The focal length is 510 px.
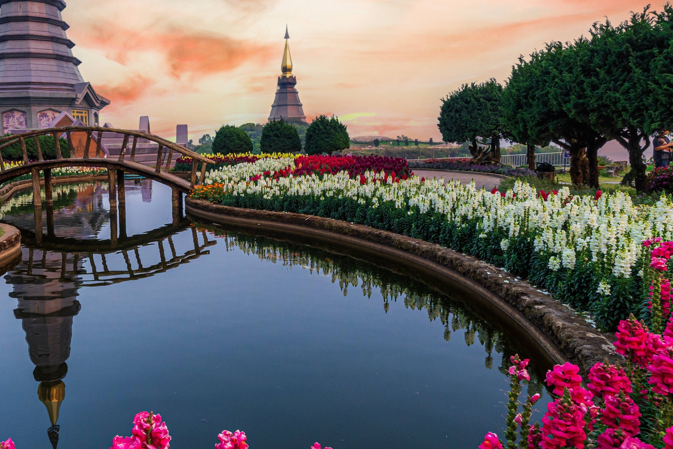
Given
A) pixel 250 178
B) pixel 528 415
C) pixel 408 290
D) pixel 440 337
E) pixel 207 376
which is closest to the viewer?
pixel 528 415

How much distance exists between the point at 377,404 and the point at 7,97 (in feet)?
151

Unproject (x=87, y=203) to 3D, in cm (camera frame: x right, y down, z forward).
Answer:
(-1268, -106, 2361)

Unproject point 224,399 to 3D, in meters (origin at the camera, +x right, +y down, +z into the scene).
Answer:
(-1.35, 2.00, 5.82)

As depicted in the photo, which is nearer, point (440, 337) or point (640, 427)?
point (640, 427)

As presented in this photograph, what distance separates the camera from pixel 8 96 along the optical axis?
38.8 meters

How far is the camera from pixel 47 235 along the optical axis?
15.1 meters

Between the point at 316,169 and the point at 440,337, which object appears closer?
the point at 440,337

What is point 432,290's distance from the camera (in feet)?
35.4

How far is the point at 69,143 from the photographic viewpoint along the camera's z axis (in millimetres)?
14666

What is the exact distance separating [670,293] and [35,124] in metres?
46.4

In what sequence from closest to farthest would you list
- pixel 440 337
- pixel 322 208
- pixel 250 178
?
pixel 440 337 → pixel 322 208 → pixel 250 178

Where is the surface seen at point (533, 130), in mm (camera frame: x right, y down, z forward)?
(8086, -4344, 26345)

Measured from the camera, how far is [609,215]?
9719 mm

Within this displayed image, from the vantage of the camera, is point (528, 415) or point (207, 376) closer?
point (528, 415)

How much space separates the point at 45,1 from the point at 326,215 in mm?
42705

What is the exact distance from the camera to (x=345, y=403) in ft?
19.9

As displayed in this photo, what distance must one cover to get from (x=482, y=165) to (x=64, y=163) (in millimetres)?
29682

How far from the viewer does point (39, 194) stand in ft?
45.1

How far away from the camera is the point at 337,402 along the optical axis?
6.06m

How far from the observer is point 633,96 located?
65.4 feet

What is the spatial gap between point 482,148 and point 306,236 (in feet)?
118

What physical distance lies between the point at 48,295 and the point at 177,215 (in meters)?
10.4
